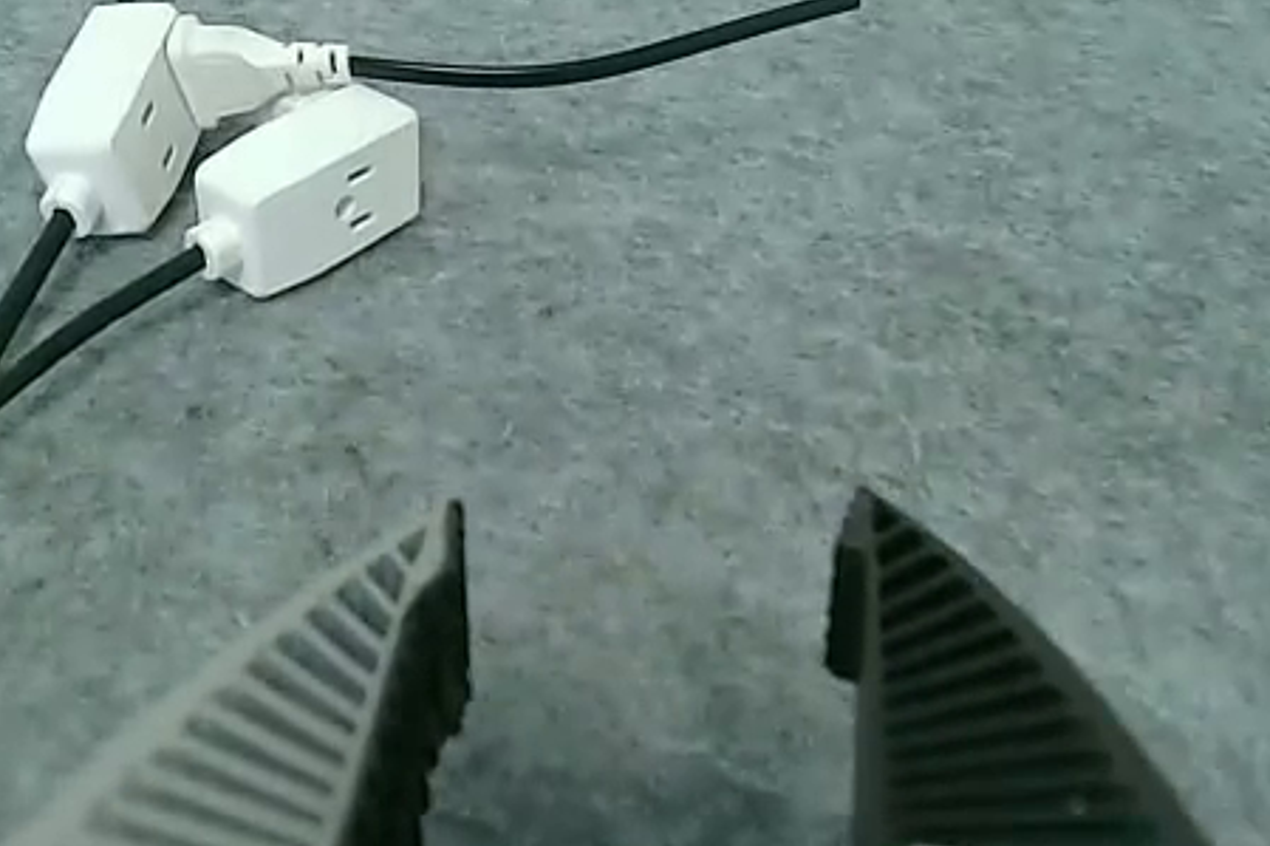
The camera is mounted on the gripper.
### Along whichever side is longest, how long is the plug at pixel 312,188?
57 millimeters

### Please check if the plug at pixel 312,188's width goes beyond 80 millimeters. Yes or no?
No

